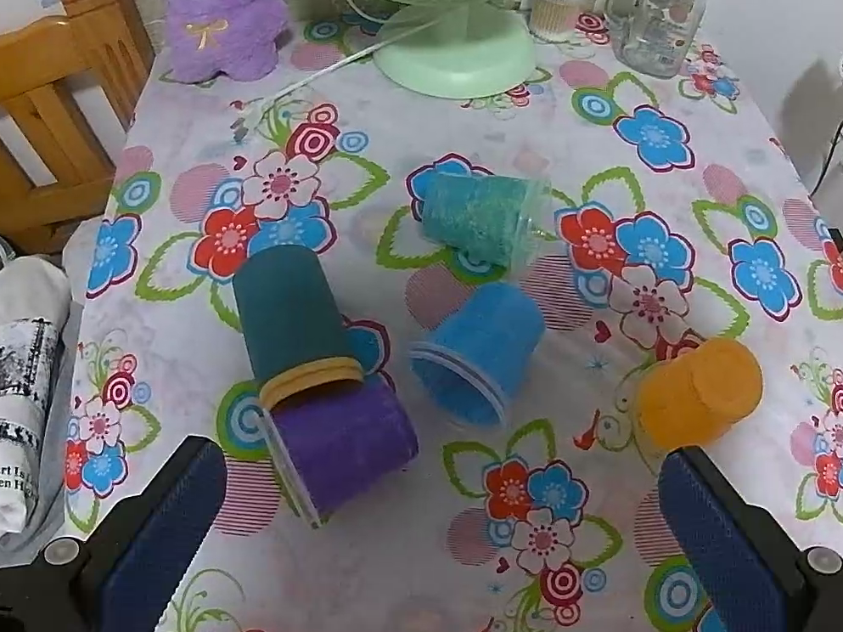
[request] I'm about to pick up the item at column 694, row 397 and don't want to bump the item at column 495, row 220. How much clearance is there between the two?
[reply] 111 millimetres
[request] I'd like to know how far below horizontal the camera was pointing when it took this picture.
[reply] 65°
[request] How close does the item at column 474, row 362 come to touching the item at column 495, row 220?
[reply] 22 millimetres
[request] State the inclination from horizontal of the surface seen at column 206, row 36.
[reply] 79°
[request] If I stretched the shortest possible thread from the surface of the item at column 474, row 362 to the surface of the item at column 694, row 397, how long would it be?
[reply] 78 millimetres
